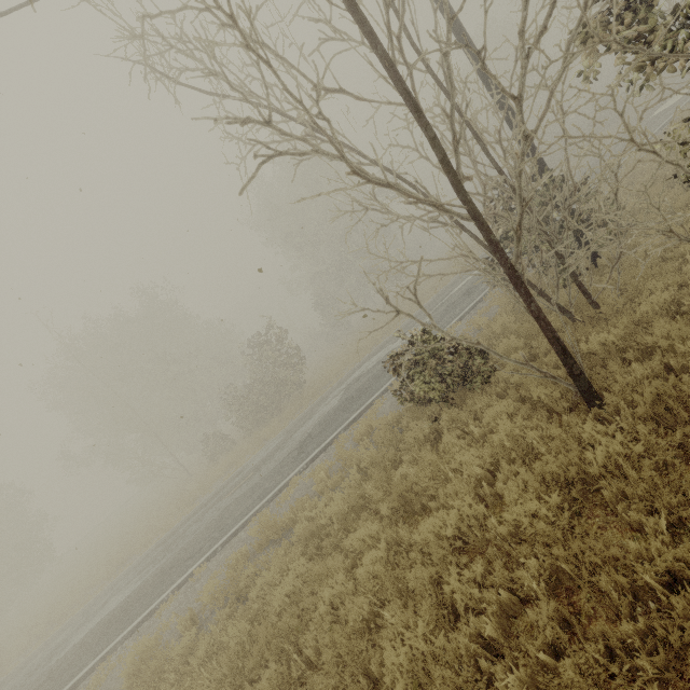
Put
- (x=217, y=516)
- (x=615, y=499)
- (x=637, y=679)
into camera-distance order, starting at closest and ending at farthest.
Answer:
(x=637, y=679)
(x=615, y=499)
(x=217, y=516)

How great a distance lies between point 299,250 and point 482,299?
21.1 m

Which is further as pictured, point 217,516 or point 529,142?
point 217,516

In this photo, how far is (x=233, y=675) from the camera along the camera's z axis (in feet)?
17.1

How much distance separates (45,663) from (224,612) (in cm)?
1016

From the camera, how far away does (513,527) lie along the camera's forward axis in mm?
4348

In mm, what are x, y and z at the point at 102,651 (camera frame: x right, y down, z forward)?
(-6572, 8328, 9367)

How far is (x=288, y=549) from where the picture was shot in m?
7.48

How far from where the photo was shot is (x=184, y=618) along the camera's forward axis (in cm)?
743

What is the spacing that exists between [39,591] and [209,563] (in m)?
32.7

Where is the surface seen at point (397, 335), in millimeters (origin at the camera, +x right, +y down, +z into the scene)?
(1185, -208, 7820)

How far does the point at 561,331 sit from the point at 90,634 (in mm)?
16390

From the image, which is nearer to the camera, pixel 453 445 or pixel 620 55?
pixel 620 55

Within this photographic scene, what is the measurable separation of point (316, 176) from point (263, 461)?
2504cm

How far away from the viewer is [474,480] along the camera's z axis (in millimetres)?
5438

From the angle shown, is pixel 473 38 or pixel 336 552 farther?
pixel 473 38

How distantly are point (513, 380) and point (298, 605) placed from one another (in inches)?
223

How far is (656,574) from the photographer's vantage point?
9.78 ft

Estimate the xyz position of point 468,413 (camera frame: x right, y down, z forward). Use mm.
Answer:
(2382, 1321, 6656)

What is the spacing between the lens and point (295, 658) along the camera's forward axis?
15.2 ft

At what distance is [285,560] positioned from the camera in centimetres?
675

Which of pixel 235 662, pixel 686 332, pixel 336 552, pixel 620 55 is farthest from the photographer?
pixel 336 552
